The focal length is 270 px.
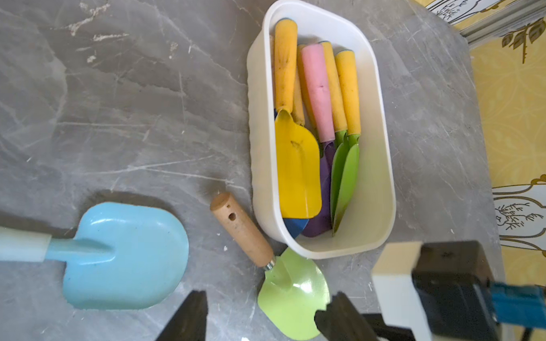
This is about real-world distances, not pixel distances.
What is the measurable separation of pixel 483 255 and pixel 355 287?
0.797ft

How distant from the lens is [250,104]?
29.2 centimetres

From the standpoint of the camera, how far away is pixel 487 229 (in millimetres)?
563

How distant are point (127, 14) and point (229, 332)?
29.9 centimetres

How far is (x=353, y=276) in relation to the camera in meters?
0.354

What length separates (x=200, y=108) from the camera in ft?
0.890

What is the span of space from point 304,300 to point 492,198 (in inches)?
20.61

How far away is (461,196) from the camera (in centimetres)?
52.9

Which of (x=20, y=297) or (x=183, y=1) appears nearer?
(x=20, y=297)

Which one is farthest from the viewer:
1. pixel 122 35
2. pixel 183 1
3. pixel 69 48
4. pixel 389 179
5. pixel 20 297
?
pixel 389 179

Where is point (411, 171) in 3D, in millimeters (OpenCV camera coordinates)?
(226, 1, 453)

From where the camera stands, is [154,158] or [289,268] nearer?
[154,158]

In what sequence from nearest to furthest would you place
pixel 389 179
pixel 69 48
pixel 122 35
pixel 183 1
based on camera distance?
pixel 69 48
pixel 122 35
pixel 183 1
pixel 389 179

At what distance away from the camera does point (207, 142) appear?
271mm

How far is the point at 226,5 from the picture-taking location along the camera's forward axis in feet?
0.999

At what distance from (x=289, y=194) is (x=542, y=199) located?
0.638 m

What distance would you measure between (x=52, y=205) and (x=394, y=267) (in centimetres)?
23.6

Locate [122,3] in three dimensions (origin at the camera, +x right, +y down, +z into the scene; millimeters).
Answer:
(-144, -150, 242)

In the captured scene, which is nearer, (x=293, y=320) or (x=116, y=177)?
(x=116, y=177)

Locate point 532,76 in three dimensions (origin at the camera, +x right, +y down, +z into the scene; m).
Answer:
(0.575, -0.198, 0.611)

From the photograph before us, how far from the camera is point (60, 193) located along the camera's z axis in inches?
7.96

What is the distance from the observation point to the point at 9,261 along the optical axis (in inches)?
7.18

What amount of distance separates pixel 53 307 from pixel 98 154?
0.109 metres
